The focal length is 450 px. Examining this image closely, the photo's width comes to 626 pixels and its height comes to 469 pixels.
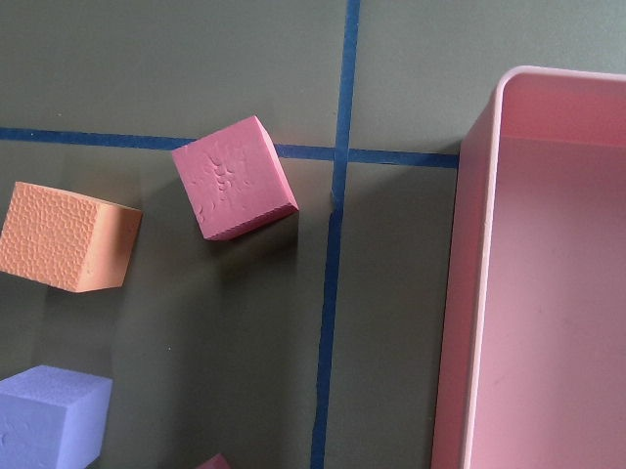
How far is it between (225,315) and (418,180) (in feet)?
0.580

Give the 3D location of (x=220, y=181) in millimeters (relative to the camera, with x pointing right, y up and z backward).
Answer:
(-60, 33, -287)

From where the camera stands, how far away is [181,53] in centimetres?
35.1

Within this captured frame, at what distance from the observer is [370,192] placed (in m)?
0.338

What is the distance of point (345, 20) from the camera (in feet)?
1.126

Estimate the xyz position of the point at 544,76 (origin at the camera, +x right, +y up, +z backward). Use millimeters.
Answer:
(120, 82, -236)

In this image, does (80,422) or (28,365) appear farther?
(28,365)

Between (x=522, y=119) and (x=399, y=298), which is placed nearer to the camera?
(x=522, y=119)

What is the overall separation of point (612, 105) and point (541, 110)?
3.8 cm

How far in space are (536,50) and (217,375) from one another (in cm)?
34.0

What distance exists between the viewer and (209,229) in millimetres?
287

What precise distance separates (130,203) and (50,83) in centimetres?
11.7

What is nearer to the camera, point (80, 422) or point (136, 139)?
point (80, 422)

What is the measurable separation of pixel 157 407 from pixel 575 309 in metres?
0.317

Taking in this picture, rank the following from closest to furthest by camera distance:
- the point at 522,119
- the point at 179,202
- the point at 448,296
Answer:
the point at 522,119, the point at 448,296, the point at 179,202

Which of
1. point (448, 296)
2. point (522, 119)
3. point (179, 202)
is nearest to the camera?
point (522, 119)

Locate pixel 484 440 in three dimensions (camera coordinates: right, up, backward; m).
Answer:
(0.123, -0.149, -0.325)

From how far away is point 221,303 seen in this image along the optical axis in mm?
344

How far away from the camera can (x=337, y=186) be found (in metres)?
0.340

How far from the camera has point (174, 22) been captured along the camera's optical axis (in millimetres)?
352

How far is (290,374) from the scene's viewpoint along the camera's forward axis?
339 millimetres

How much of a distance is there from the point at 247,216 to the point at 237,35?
6.15 inches

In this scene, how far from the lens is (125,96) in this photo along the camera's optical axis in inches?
13.90
